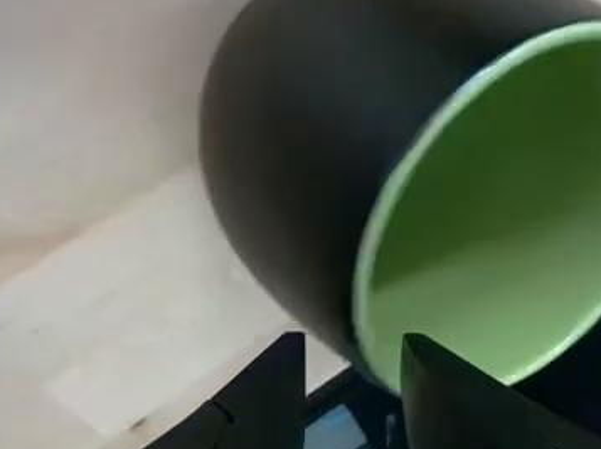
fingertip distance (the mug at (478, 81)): 2.2 inches
